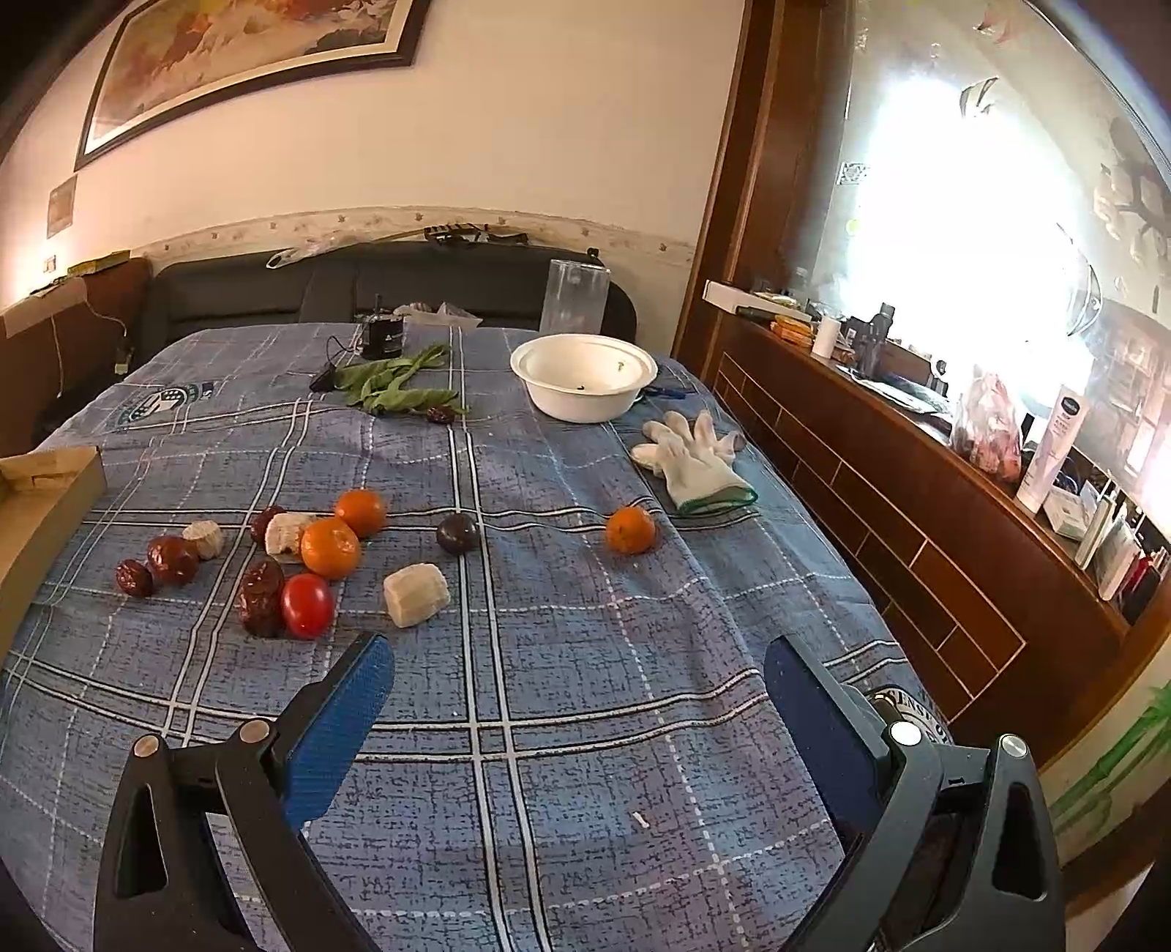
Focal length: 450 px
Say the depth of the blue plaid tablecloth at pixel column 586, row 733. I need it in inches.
7.1 inches

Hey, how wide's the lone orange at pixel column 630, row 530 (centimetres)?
3.3 centimetres

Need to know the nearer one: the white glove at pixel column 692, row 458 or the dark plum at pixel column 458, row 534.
the dark plum

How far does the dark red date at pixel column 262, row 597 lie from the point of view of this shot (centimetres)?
17.6 centimetres

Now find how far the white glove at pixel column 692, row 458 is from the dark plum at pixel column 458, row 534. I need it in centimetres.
20.8 centimetres

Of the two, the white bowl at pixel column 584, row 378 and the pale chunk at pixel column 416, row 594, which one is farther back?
the white bowl

